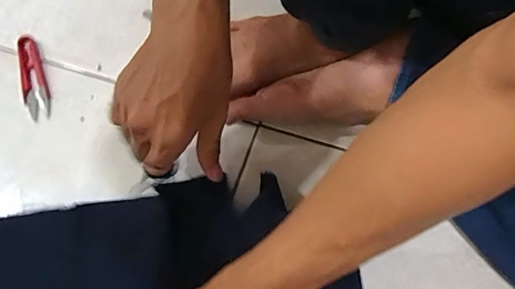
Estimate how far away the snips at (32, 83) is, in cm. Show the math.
Endpoints: (25, 34), (46, 117)
Real span ≈ 9.1 cm
Span in pixels = √((46 − 25)² + (117 − 34)²) = 86 px
Focal length ≈ 430 px
Distance from the camera = focal length × real span ÷ span in pixels = 430 × 9.1 ÷ 86 = 45.5 cm
